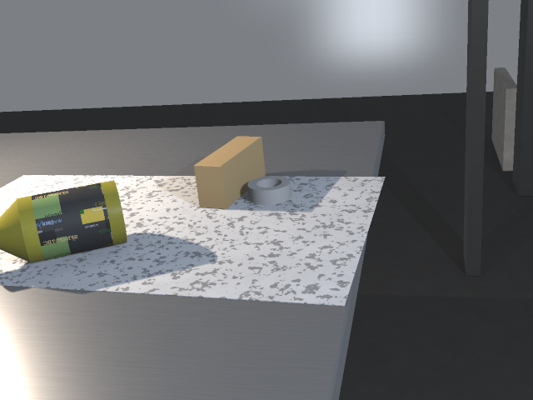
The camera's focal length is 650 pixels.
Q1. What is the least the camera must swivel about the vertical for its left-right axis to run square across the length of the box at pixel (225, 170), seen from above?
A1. 24 deg

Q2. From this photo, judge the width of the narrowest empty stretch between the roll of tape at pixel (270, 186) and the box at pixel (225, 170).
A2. 1 cm

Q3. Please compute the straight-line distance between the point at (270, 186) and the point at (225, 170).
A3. 7 cm

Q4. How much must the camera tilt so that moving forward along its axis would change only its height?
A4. 69 deg

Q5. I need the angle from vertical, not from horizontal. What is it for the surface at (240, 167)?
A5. 0 deg

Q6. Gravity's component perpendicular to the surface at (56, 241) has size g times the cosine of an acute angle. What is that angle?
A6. 81 deg

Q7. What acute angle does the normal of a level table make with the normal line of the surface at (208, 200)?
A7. 90 deg

